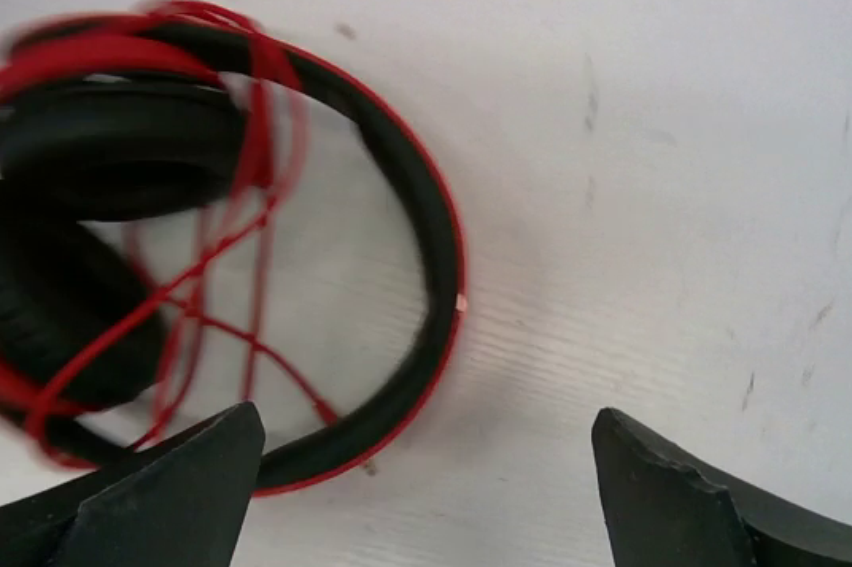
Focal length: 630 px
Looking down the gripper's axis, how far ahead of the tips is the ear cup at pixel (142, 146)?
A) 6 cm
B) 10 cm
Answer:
B) 10 cm
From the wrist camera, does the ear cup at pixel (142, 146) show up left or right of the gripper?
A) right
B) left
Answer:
B) left
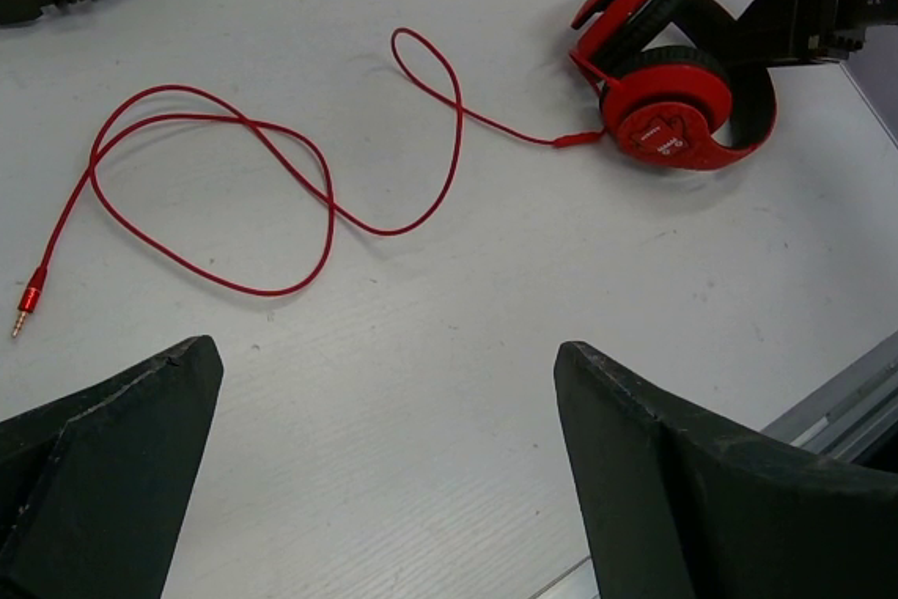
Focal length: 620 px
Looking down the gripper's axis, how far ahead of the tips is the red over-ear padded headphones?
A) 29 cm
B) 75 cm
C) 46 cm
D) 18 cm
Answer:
A) 29 cm
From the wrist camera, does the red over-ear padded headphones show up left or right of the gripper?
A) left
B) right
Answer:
B) right
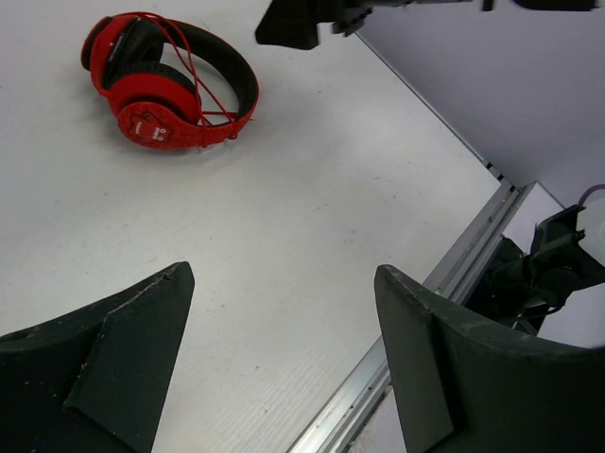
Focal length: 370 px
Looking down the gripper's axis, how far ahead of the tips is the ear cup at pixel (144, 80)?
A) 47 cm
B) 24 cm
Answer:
B) 24 cm
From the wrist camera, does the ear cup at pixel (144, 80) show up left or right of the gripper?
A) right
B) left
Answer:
B) left
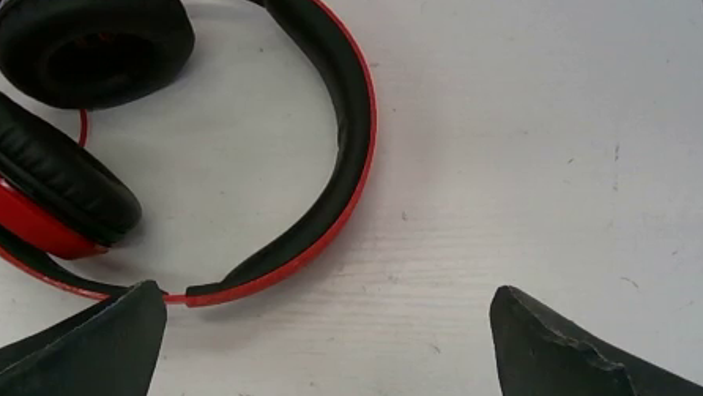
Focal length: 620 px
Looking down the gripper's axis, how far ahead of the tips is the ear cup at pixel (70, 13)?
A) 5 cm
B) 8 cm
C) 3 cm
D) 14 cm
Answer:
D) 14 cm
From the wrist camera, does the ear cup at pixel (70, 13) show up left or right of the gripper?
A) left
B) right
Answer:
A) left
